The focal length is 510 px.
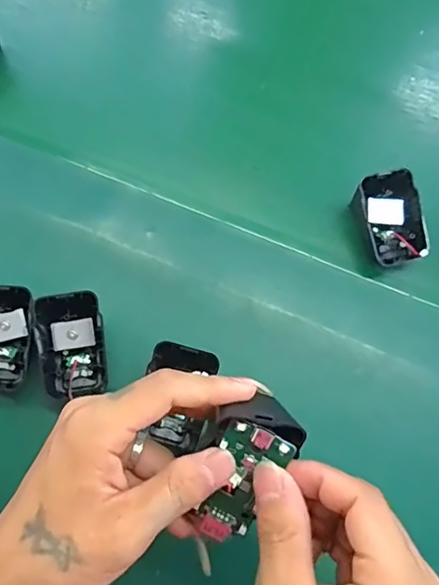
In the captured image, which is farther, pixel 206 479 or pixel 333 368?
pixel 333 368

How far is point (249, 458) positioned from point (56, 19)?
43.7cm

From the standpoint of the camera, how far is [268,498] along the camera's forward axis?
0.753 feet

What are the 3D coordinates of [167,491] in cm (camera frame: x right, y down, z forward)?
(-2.3, 8.6, 22.4)

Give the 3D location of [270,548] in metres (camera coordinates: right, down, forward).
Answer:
(0.021, 0.108, 0.220)

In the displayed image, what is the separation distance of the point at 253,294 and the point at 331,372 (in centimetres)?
7.9

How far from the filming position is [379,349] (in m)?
0.38

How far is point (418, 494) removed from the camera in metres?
0.35

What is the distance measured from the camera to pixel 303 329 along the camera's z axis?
1.240ft

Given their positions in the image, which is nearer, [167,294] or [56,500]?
[56,500]

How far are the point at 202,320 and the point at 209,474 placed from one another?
15.2 cm

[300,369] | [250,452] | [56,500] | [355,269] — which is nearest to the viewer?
[56,500]

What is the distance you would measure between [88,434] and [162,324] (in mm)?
152

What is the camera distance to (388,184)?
1.290 feet

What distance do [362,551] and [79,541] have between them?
11.4 centimetres

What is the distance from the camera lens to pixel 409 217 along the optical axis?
1.306ft

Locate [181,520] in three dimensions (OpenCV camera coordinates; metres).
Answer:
(-0.020, 0.117, 0.267)

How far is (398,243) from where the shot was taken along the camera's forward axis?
40.6 centimetres

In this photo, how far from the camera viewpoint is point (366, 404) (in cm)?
36.5

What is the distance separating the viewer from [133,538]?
21.8cm

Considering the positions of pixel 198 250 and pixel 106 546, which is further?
pixel 198 250

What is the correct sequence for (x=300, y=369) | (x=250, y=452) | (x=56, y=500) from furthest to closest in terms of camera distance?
(x=300, y=369) > (x=250, y=452) > (x=56, y=500)

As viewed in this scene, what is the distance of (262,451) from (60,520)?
0.301 feet
